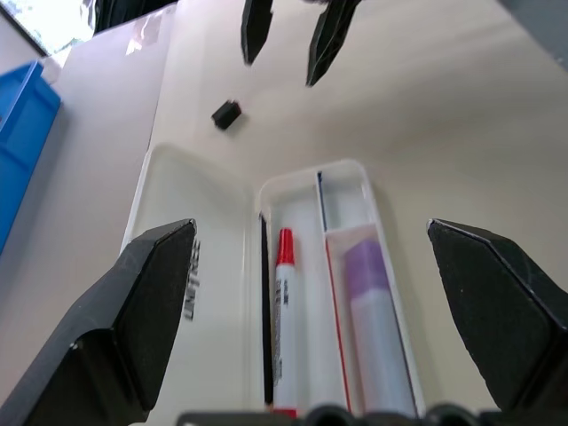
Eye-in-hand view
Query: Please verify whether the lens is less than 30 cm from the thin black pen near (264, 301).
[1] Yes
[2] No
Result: [1]
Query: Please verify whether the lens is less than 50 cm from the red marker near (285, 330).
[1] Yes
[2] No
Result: [1]
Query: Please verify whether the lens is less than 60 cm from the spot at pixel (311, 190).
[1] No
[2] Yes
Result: [2]
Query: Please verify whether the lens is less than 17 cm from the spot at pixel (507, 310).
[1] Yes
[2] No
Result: [1]
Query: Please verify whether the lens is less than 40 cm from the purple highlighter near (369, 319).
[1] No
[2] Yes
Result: [2]
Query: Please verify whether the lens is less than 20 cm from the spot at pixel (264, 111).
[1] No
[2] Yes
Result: [1]
